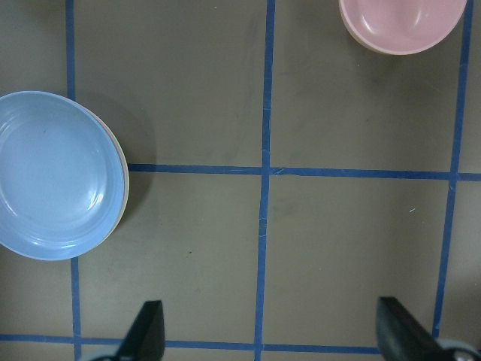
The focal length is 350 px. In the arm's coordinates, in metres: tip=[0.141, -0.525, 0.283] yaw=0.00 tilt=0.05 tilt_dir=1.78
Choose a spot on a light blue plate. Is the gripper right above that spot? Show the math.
Light blue plate: pixel (64, 176)
Spot straight below the gripper: (254, 212)
Gap right in the image: about -0.240 m
Gap up in the image: about 0.051 m
Image right, in the arm's axes = (cos(yaw), sin(yaw)) = (cos(0.00), sin(0.00)) = (1.000, 0.000)
Image up, in the arm's axes = (-sin(yaw), cos(yaw)) = (0.000, 1.000)
Move = gap right * image right + gap up * image up = -0.240 * (1.000, 0.000) + 0.051 * (0.000, 1.000) = (-0.240, 0.051) m
New position = tip + move = (0.141, -0.525) + (-0.240, 0.051) = (-0.099, -0.474) m
Length of the move = sqrt((-0.240)^2 + 0.051^2) = 0.245 m
Lined up (within 0.02 m)? 0.245 >= 0.02, so no
